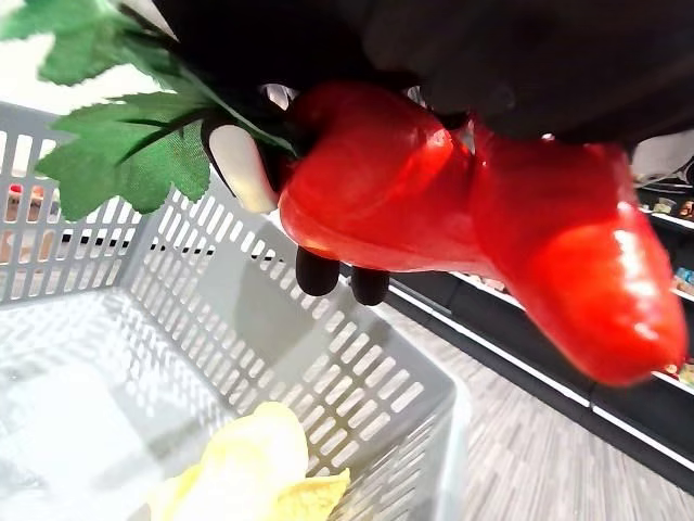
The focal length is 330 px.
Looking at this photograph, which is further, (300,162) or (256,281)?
(256,281)

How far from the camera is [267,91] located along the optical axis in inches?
3.75

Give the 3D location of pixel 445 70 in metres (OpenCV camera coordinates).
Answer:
(0.015, -0.034, 0.055)

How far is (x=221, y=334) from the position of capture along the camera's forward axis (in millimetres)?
307

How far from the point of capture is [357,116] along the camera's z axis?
0.08 meters

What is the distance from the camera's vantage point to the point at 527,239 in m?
0.06

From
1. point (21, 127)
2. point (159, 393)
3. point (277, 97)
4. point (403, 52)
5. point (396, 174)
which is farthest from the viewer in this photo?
point (159, 393)

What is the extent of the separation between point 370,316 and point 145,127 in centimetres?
18.2

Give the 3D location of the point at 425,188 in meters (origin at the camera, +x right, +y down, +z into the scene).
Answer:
(0.017, -0.020, 0.078)

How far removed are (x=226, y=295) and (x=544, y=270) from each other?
0.947 feet

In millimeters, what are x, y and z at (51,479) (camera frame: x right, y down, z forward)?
(-197, 135, 209)

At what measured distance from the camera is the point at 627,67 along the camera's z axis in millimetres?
45

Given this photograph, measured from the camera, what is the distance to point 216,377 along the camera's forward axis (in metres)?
0.31

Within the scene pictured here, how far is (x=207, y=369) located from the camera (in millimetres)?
314

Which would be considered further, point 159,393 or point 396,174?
point 159,393

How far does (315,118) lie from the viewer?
8.7 cm

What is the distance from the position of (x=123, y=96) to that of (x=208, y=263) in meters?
0.22

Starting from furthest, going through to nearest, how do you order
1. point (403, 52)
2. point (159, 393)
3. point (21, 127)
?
point (159, 393), point (21, 127), point (403, 52)

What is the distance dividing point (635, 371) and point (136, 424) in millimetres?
319

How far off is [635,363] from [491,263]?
3.2cm

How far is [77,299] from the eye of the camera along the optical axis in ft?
1.02

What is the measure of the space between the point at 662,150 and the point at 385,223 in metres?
0.06

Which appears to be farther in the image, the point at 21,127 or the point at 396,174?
the point at 21,127
